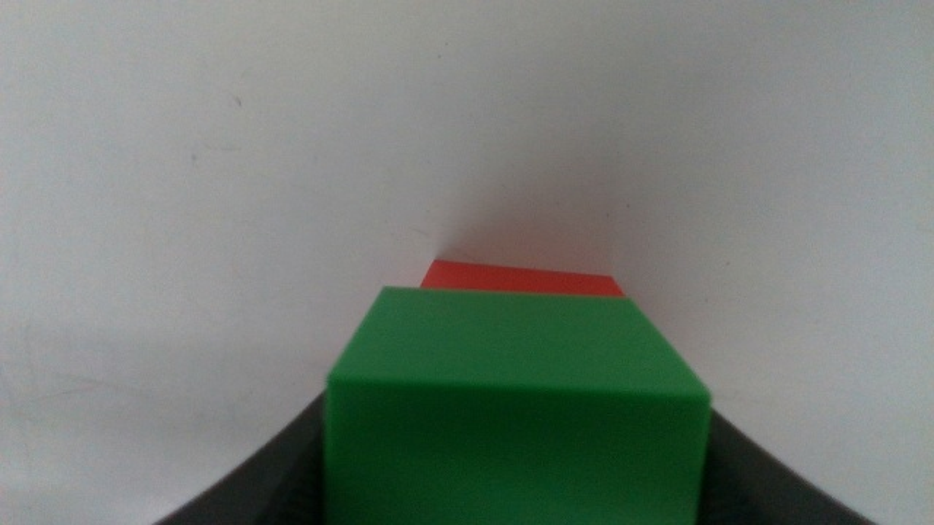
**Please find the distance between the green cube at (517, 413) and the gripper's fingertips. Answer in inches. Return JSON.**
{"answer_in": 1.6}

